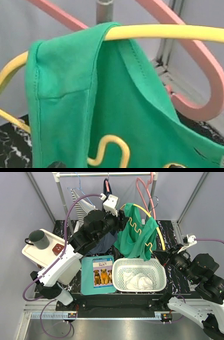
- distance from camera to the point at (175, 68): 0.981 m
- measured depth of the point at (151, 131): 0.221 m
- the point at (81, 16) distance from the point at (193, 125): 0.363 m
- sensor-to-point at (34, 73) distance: 0.227 m
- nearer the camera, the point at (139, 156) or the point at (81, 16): the point at (139, 156)
